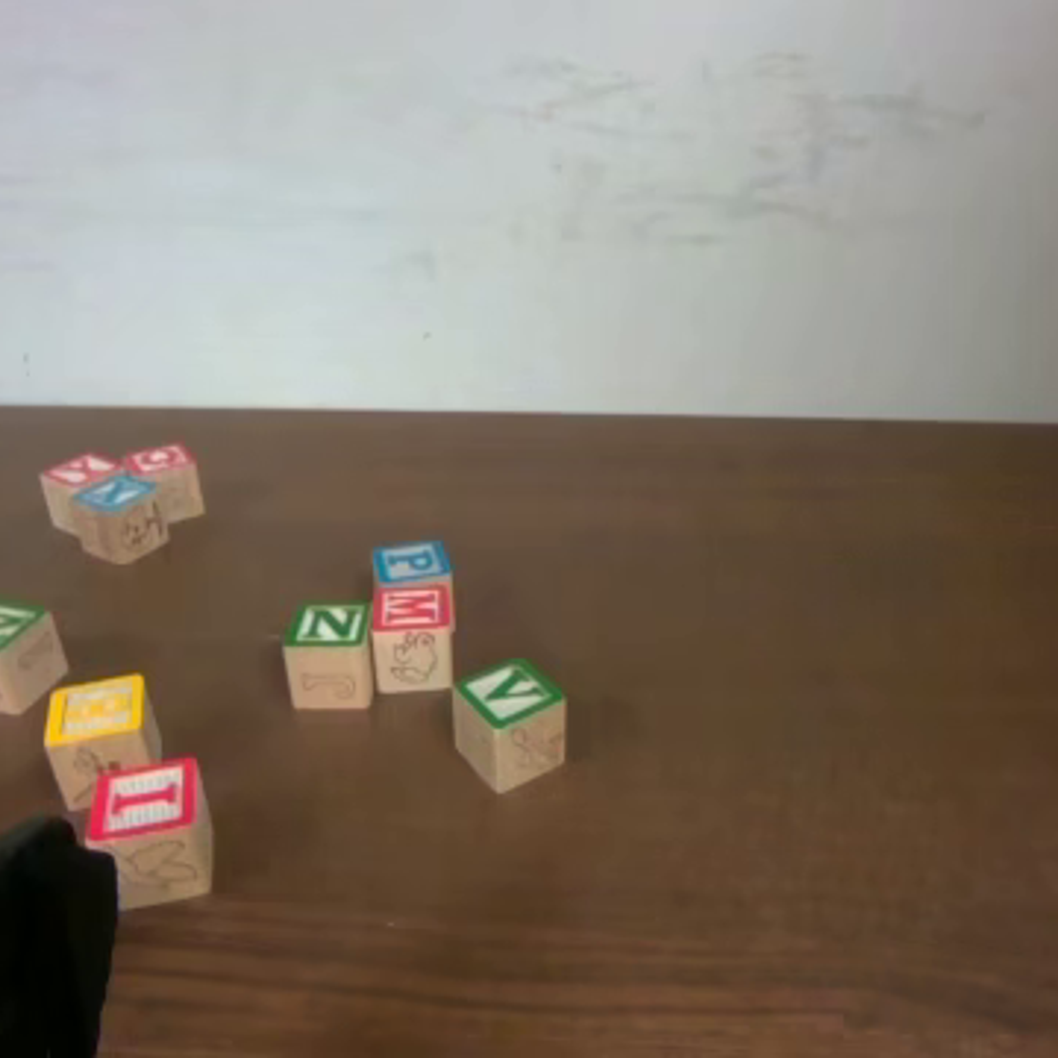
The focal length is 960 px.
(1) Direction check: does moving the blue-lettered cube located at (121, 524) to the ladybug-marked cube located at (506, 703) mean going left or right in the image?
Solution: right
(2) Is the ladybug-marked cube located at (506, 703) too wide to fit between the fingers when they open to 9.8 centimetres? Yes or no?
Solution: no
(3) With an aperture of 2 centimetres, is the gripper too narrow for the blue-lettered cube located at (121, 524)? Yes or no?
Solution: yes
(4) On the screen, to get to the ladybug-marked cube located at (506, 703), which vertical direction does the blue-lettered cube located at (121, 524) need to take?
Solution: down
